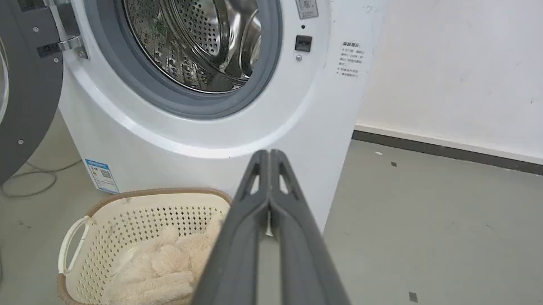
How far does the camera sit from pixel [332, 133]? About 44.9 cm.
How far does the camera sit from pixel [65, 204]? About 73.5 cm.
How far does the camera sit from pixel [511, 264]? About 67.3 cm.
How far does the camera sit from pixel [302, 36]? About 38.6 cm.
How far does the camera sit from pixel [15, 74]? About 40.1 cm.
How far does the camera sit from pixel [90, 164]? About 67.2 cm.
